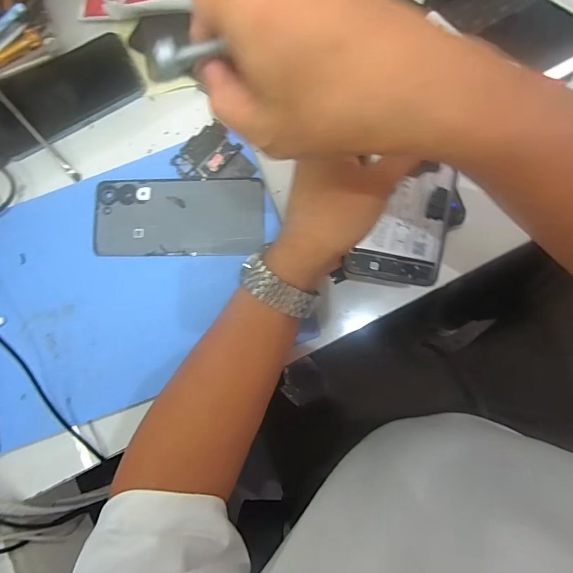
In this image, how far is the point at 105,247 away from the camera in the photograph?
36.7 centimetres

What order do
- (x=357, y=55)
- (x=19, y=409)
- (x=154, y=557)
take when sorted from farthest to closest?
(x=19, y=409) > (x=154, y=557) > (x=357, y=55)

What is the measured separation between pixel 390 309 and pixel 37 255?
33.7cm

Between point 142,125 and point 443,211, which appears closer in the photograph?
point 443,211

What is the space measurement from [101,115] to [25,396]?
28.0 centimetres

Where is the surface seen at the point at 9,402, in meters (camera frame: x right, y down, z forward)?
(-0.250, 0.104, 0.354)

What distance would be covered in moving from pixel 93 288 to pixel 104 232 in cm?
5.4

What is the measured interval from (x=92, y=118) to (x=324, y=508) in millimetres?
418

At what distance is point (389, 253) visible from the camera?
30.0 centimetres

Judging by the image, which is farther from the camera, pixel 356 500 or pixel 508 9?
pixel 508 9

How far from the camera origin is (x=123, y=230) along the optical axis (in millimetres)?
363

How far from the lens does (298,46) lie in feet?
0.49

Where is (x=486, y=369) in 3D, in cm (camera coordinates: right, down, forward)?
(28.7, 11.6, 57.7)

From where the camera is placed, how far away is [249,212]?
0.36 metres

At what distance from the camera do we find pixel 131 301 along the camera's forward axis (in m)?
0.36

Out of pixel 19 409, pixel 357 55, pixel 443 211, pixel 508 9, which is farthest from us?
pixel 508 9

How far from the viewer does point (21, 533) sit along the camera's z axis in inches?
14.49

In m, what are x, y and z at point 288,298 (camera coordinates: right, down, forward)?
(0.002, 0.008, 0.279)

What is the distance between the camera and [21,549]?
0.37 m

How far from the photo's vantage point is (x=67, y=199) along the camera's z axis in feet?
1.21

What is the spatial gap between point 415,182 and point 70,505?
427 mm

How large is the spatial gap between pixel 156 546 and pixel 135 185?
0.957ft

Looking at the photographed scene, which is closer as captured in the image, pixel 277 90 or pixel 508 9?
pixel 277 90
